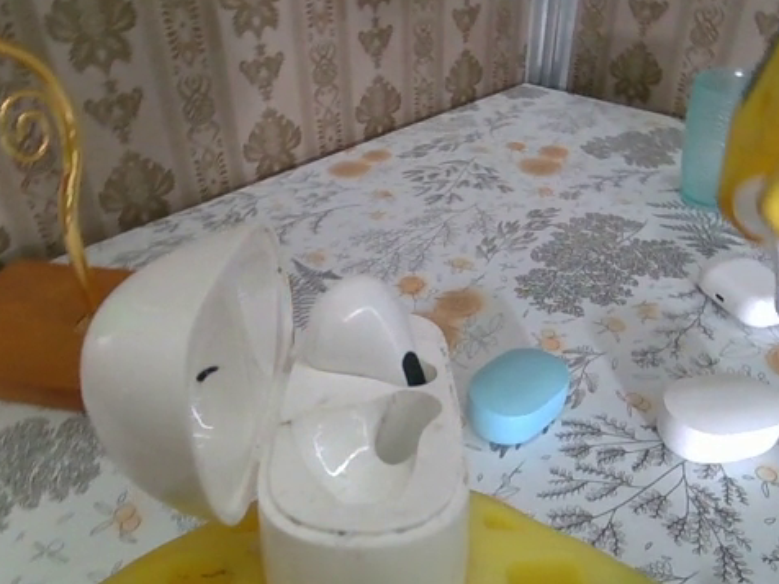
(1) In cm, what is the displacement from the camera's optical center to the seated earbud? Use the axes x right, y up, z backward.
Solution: (0.0, -0.3, -7.6)
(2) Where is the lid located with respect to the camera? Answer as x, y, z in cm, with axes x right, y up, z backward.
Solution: (-1.6, -0.6, -5.6)
